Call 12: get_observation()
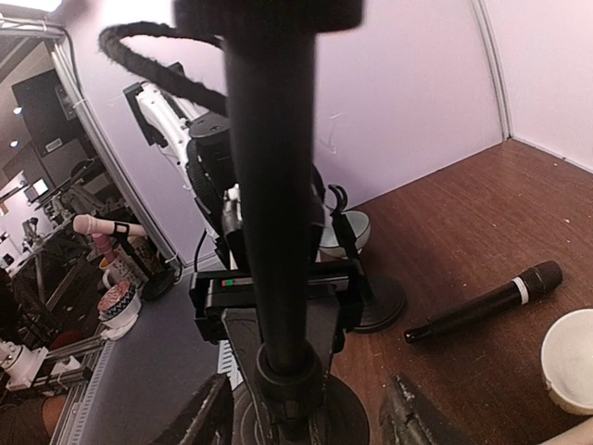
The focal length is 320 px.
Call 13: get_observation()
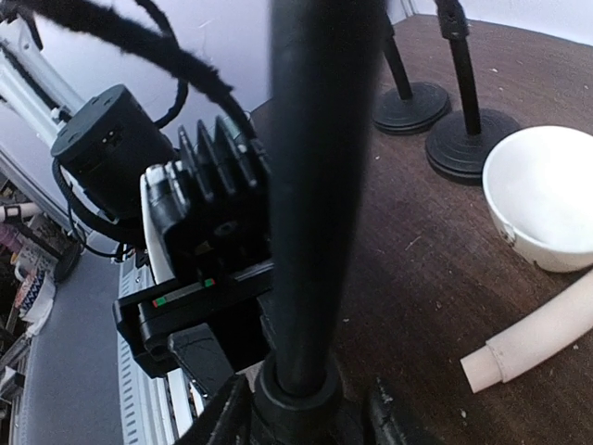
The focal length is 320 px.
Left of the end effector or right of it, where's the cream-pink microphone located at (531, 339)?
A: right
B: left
A: right
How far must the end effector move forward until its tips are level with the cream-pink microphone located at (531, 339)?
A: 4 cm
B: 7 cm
A: 4 cm
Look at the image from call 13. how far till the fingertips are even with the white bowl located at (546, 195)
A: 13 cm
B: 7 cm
A: 13 cm
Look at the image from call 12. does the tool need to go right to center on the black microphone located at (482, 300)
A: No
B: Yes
B: Yes
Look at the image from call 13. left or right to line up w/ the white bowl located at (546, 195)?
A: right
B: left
A: right
